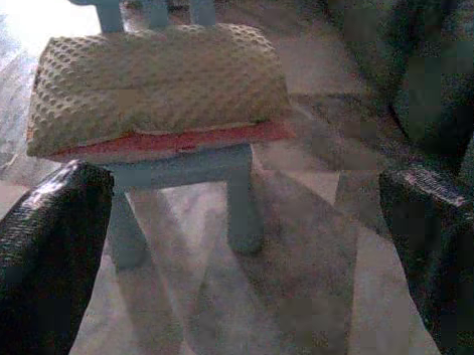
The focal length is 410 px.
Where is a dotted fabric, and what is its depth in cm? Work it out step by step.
Pixel: (187, 77)
Edges: (31, 99), (278, 61)
Size in pixels = sqrt((278 - 31)^2 + (99 - 61)^2) = 250 px
Actual size: about 41.6 cm
Depth = focal length * actual size / size in pixels = 410 * 41.6 / 250 = 68.2 cm
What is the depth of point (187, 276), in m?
0.879
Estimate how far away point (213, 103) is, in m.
0.636
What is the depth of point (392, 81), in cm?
105.6
